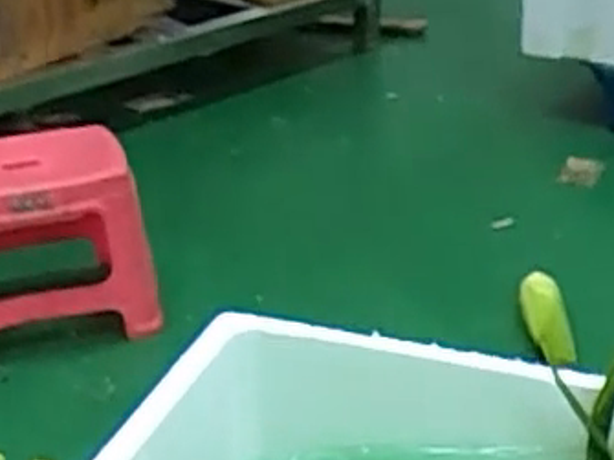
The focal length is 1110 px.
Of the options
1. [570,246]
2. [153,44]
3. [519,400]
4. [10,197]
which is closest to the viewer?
[519,400]

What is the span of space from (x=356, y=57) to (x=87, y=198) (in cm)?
150.3

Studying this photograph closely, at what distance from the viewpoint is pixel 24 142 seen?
5.389ft

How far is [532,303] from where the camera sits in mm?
1654

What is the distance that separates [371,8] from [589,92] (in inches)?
31.69

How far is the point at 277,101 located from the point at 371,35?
1.717 ft

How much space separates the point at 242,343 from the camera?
1.024 metres

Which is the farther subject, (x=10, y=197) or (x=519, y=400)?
(x=10, y=197)

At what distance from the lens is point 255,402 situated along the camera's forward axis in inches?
40.69

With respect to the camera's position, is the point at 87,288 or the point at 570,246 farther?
the point at 570,246

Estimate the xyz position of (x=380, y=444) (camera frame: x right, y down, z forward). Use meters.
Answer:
(0.067, 0.197, 1.020)

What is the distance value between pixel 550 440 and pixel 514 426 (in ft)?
0.109

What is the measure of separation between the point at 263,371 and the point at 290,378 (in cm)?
2.6

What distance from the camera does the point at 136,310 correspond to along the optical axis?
163.4cm

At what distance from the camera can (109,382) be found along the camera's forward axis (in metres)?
1.522

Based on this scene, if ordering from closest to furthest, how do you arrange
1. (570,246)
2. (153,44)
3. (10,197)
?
(10,197)
(570,246)
(153,44)

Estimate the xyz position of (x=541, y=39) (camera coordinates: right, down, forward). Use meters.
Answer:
(0.468, -0.381, 2.264)

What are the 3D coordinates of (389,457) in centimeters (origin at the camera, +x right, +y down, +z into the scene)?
(7.6, 20.9, 102.2)

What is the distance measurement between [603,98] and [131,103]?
0.968 meters

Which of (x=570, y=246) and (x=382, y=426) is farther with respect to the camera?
(x=570, y=246)

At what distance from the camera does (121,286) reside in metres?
1.642

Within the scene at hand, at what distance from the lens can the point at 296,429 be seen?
1.032m

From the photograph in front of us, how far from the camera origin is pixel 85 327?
1639mm
